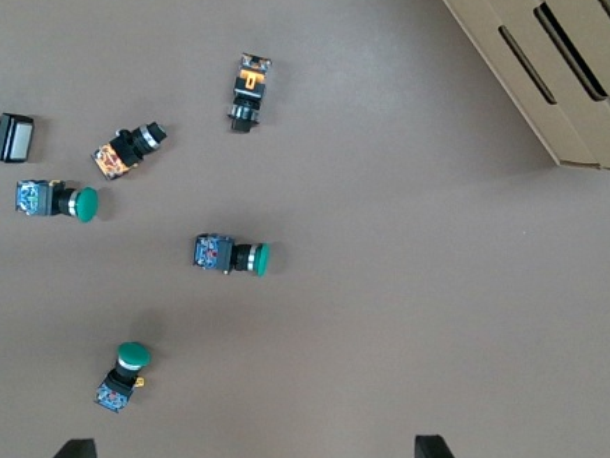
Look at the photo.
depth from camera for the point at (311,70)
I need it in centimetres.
Around 57.7 cm.
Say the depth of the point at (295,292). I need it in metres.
0.619 m or so.
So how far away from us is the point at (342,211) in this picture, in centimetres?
Depth: 60.3 cm.
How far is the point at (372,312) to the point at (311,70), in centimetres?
About 27.6 cm.
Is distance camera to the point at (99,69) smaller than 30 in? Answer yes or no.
Yes.
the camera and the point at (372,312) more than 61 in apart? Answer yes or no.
No.
